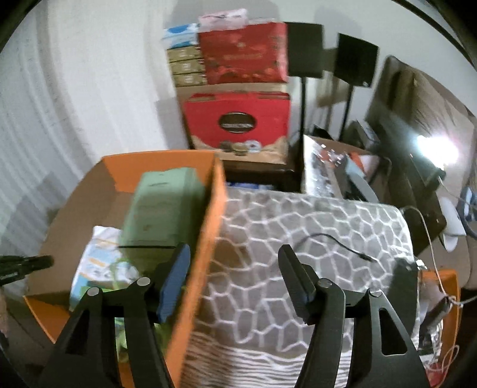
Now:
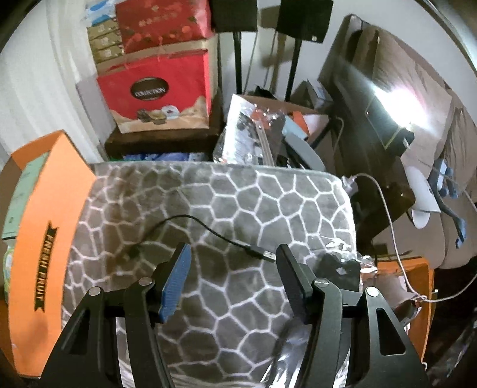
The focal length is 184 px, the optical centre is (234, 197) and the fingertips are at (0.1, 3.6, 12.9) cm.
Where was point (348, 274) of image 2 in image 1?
[412, 271]
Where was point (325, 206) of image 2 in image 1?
[395, 229]
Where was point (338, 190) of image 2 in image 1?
[400, 218]
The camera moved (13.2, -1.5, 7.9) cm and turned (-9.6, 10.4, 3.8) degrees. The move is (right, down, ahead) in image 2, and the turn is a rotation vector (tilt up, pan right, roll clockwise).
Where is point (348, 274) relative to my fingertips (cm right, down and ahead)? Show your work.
In image 1: (412, 271)
Lens distortion: too large to triangulate
Estimated depth ≈ 15.1 cm
Right of the camera ≈ 11.8 cm
Down from the camera ≈ 7.9 cm
Offset = (right, down, depth) − fingertips = (11.8, 7.9, 15.1) − (0.1, 3.6, 12.9) = (11.7, 4.3, 2.2) cm
Between the fingers? no
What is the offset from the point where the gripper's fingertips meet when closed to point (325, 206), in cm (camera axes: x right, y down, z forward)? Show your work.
In image 1: (395, 229)
Lens distortion: too large to triangulate
Estimated depth ≈ 20.0 cm
Right of the camera ≈ 10.8 cm
Down from the camera ≈ 1.1 cm
Offset = (right, down, depth) − fingertips = (10.8, 1.1, 20.0) − (0.1, 3.6, 12.9) = (10.7, -2.5, 7.1) cm
Between the fingers? no
